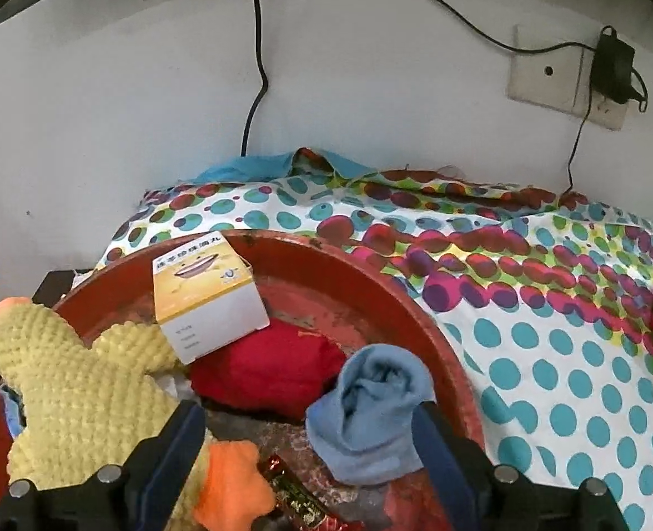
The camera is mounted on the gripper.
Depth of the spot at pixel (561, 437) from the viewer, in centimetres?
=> 16 centimetres
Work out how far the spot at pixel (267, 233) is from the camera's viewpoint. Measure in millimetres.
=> 255 millimetres
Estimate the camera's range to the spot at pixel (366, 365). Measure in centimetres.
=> 15 centimetres
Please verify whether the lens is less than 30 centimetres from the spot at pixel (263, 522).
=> yes
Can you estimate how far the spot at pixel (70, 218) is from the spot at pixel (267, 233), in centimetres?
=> 44 centimetres
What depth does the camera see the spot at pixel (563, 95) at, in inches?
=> 11 inches
